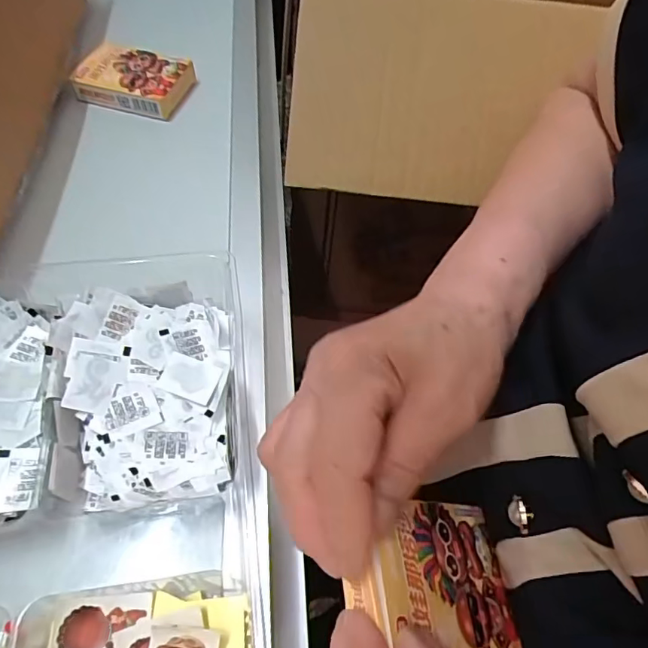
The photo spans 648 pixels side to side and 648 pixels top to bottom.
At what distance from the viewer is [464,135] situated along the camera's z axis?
1.335ft

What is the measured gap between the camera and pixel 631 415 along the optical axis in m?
0.173

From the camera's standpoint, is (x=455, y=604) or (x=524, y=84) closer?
(x=455, y=604)

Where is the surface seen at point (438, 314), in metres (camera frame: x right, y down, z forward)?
(0.046, -0.004, 0.200)

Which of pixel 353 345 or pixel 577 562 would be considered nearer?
pixel 353 345

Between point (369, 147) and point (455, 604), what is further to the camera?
point (369, 147)

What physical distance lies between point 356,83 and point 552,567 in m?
0.349

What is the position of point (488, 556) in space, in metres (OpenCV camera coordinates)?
(0.080, 0.114, 0.242)

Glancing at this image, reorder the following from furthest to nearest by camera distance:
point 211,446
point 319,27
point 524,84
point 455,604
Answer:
1. point 524,84
2. point 319,27
3. point 211,446
4. point 455,604

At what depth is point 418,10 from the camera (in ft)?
1.254

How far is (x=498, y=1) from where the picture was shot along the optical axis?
15.71 inches

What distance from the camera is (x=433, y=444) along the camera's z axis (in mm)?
189

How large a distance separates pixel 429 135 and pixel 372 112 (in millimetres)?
50

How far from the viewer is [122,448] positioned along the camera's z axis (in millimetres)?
264

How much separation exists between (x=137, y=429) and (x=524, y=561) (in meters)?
0.205

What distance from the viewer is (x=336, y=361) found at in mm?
187

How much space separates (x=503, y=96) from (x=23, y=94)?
511 mm

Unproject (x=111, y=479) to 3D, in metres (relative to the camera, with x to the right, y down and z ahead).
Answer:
(-0.111, 0.081, 0.259)

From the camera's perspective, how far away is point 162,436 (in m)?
0.272

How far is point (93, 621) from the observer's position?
8.55 inches

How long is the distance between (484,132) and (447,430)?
0.308 meters

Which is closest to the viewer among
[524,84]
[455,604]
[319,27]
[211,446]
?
[455,604]

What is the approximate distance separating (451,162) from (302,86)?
134 mm
